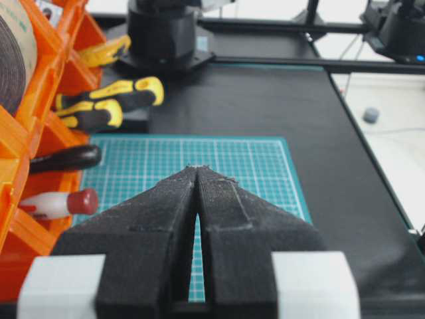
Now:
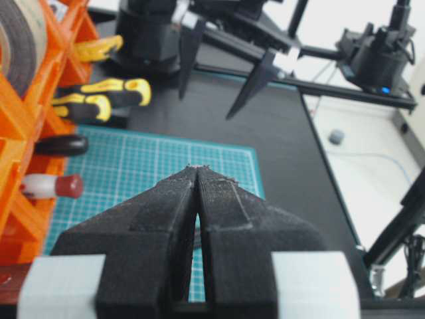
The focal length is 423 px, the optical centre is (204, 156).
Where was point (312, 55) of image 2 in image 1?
[336, 31]
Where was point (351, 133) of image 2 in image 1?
[386, 109]
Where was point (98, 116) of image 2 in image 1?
[110, 122]
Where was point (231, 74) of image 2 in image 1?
[252, 62]
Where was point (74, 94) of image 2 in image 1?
[83, 101]
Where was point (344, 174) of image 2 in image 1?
[385, 153]
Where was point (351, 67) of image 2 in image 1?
[380, 38]
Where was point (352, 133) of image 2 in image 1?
[388, 110]
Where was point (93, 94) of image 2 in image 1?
[103, 99]
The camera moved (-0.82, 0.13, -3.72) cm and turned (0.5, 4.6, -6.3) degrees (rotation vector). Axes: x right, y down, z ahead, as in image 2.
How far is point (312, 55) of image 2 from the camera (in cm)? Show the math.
Same point in image 1: (336, 31)
Lens distortion: small
Corrected for the turn = (336, 31) rotated by (-0.5, -4.6, 6.3) degrees = (312, 51)
Parallax in y = 51 - 55 = -4 px, too small to triangulate
Depth ≈ 93.8 cm
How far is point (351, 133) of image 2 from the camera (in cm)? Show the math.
Same point in image 1: (386, 109)
Lens distortion: small
Corrected for the turn = (386, 109) rotated by (-0.5, -4.6, 6.3) degrees = (351, 132)
Parallax in y = 132 - 133 = -1 px, too small to triangulate
Depth ≈ 203.7 cm
